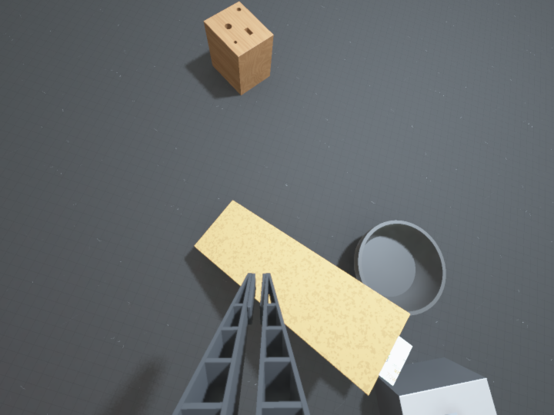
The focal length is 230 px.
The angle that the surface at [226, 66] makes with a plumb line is 0 deg.
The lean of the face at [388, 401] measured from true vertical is 0 deg.
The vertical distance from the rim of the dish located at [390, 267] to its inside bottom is 36 mm.
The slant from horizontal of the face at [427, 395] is 1 deg.
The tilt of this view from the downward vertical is 15 deg.
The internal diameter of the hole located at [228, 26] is 10 mm.
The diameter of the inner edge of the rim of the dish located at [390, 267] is 114 mm.
